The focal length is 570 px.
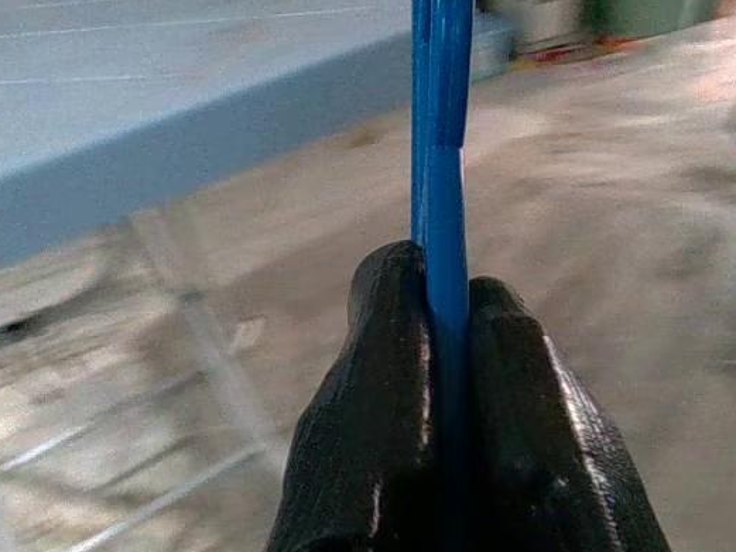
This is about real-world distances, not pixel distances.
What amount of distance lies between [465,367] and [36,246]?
29.5 cm

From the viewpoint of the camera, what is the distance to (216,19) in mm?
460

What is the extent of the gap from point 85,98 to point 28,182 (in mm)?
89

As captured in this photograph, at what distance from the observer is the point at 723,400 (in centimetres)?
91.9

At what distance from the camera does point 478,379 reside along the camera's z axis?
0.07 metres

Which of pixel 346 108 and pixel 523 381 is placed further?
pixel 346 108

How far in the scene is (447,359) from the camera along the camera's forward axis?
0.238ft

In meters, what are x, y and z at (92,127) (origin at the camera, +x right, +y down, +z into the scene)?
(-0.146, -0.079, 0.310)

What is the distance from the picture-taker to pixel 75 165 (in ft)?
0.97

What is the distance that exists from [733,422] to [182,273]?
875 mm

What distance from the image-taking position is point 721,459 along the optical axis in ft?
2.78

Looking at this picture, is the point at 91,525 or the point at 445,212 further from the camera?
the point at 91,525

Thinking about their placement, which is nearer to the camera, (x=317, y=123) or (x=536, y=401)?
(x=536, y=401)

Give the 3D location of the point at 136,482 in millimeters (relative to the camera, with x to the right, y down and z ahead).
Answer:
(-394, 352, 981)

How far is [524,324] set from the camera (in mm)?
72

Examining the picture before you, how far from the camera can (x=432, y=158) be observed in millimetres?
81

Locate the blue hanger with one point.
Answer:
[440, 134]

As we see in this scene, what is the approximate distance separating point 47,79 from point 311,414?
1.373 feet
